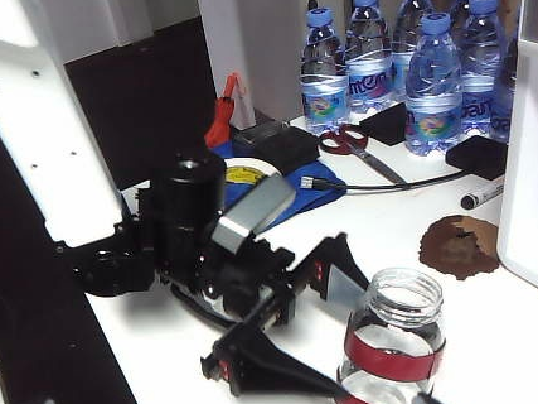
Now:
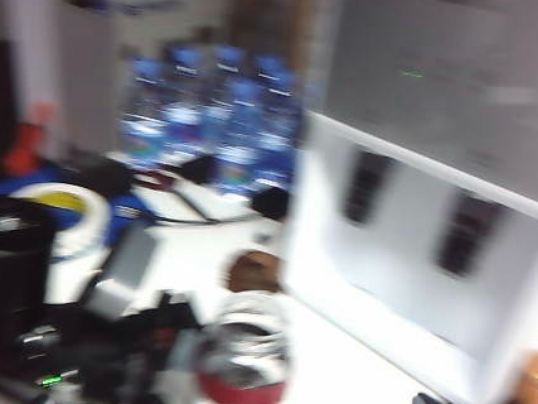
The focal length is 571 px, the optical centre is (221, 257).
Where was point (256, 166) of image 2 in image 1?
[458, 114]
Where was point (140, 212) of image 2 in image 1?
[326, 182]
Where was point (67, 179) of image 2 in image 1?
[246, 152]
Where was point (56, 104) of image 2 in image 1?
[241, 75]
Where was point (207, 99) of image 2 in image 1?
[398, 44]
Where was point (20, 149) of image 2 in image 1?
[213, 123]
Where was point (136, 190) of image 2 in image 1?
[323, 157]
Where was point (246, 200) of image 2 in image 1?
[447, 156]
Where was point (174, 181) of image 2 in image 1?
[364, 143]
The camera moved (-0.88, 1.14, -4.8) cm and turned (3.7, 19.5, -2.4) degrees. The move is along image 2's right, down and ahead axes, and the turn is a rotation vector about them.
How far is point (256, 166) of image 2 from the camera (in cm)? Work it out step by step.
In image 1: (458, 114)
Lens distortion: small
Without the rotation = (458, 114) rotated by (-3.7, -19.5, 2.4) degrees = (254, 167)
Parallax in x = 254 - 256 = -2 px, too small to triangulate
Depth by eye ≈ 84.9 cm
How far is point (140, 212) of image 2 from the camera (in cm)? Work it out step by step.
In image 1: (326, 182)
Lens distortion: small
Without the rotation = (326, 182) rotated by (-3.7, -19.5, 2.4) degrees = (132, 220)
Parallax in x = 132 - 140 = -8 px, too small to triangulate
Depth by eye ≈ 75.2 cm
